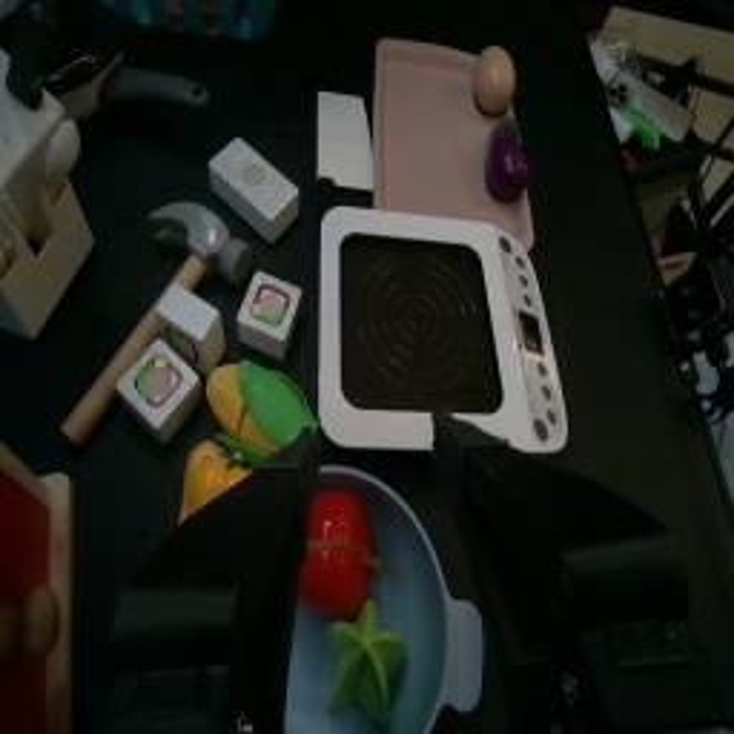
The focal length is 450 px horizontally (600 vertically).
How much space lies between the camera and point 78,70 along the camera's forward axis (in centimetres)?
34.6

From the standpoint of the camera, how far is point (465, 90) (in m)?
0.461

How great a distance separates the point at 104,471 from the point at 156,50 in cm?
30.8

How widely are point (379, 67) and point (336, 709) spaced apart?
0.420 metres

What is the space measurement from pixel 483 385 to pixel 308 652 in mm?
167

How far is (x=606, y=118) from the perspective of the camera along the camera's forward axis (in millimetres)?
481

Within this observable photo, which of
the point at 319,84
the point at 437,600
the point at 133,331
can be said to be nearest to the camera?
the point at 437,600

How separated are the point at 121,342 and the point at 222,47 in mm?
254

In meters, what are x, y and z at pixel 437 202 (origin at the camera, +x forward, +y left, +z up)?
(0.400, -0.061, 0.112)

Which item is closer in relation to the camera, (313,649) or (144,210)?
(313,649)

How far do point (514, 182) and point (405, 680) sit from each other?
312 mm

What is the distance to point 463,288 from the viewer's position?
0.334 meters

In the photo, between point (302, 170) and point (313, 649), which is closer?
point (313, 649)

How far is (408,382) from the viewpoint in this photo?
0.300m

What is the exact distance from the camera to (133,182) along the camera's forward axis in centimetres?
35.8

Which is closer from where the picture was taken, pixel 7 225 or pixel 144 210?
pixel 7 225

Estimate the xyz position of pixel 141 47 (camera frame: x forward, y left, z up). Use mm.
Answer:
(415, 211, 226)

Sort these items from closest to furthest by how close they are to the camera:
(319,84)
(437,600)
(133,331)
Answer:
(437,600) < (133,331) < (319,84)

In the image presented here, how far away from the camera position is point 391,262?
0.333 metres

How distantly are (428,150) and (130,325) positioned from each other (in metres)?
0.281

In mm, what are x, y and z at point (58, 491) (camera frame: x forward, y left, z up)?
(260, 181, -53)

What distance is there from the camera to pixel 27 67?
0.764 feet

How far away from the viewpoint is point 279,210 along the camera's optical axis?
34.5cm
